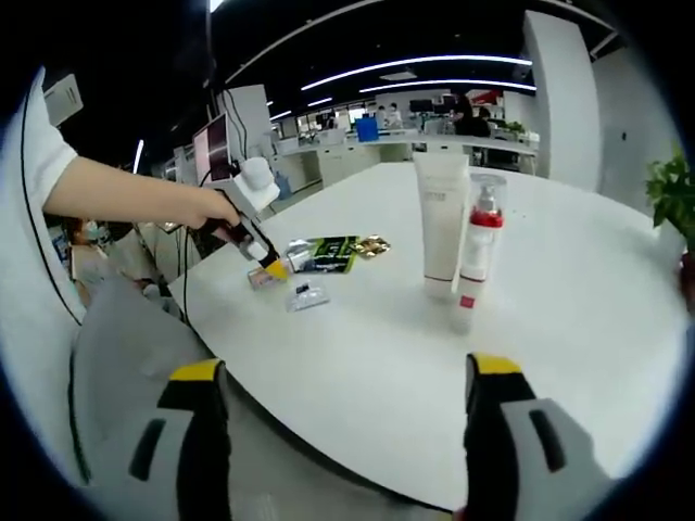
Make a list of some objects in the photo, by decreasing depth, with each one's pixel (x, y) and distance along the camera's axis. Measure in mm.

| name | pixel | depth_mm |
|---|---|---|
| computer monitor | [416, 105] | 4055 |
| computer monitor | [449, 101] | 3558 |
| blue box | [366, 127] | 2632 |
| computer monitor | [212, 155] | 613 |
| green and black snack packet | [330, 254] | 430 |
| clear plastic packet | [308, 294] | 344 |
| white squeeze tube | [443, 179] | 211 |
| red and white pump bottle | [485, 223] | 197 |

